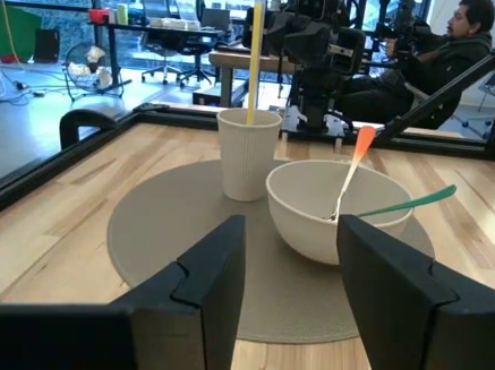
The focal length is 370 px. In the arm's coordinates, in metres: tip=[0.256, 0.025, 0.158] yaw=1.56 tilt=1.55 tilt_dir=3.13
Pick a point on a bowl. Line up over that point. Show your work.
Bowl: at (332, 205)
Spot straight below the gripper: below the image
Gap right in the image ≈ 0.079 m
Gap up in the image ≈ 0.306 m
Image right, in the arm's axes = (cos(yaw), sin(yaw)) = (cos(1.56), sin(1.56)) = (0.011, 1.000)
Image up, in the arm's axes = (-sin(yaw), cos(yaw)) = (-1.000, 0.011)
Move = gap right × image right + gap up × image up = 0.079 × (0.011, 1.000) + 0.306 × (-1.000, 0.011) = (-0.305, 0.082) m
New position = tip + move = (0.256, 0.025) + (-0.305, 0.082) = (-0.049, 0.107) m
Length of the move = √((-0.305)² + 0.082²) = 0.316 m
Lined up before the move (within 0.02 m)? 0.316 ≥ 0.02, so no
